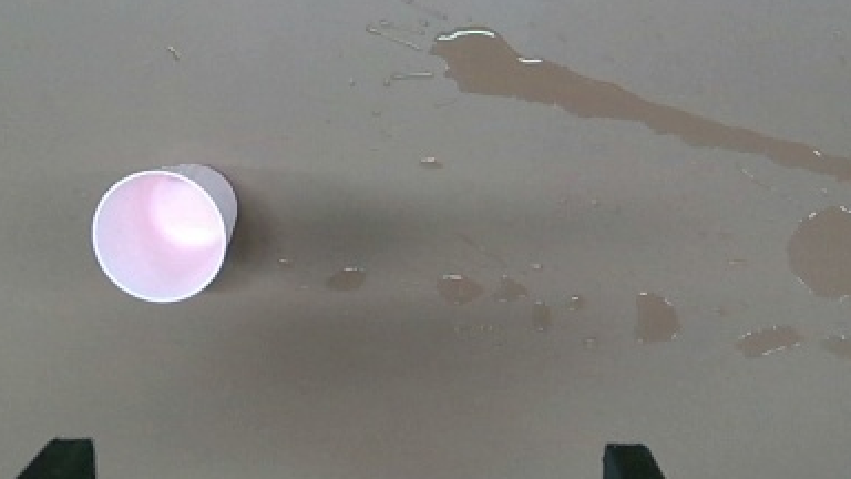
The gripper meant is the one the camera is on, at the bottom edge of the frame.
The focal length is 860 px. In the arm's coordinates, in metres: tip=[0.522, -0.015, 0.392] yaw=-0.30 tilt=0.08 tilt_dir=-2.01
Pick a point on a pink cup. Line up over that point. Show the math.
Pink cup: pixel (162, 229)
Going straight down, the gripper lands at: (399, 130)
Error right in the image ≈ -0.153 m
Error up in the image ≈ -0.059 m
Image right, in the arm's axes = (cos(yaw), sin(yaw)) = (cos(-0.30), sin(-0.30)) = (0.955, -0.296)
Image up, in the arm's axes = (-sin(yaw), cos(yaw)) = (0.296, 0.955)
Move = error right · image right + error up · image up = -0.153 · (0.955, -0.296) + (-0.059) · (0.296, 0.955) = (-0.164, -0.011) m
Goal = tip + move = (0.522, -0.015) + (-0.164, -0.011) = (0.358, -0.026) m
Length of the move = √((-0.164)² + (-0.011)²) = 0.164 m
Already lined up (within 0.02 m)? 0.164 ≥ 0.02, so no
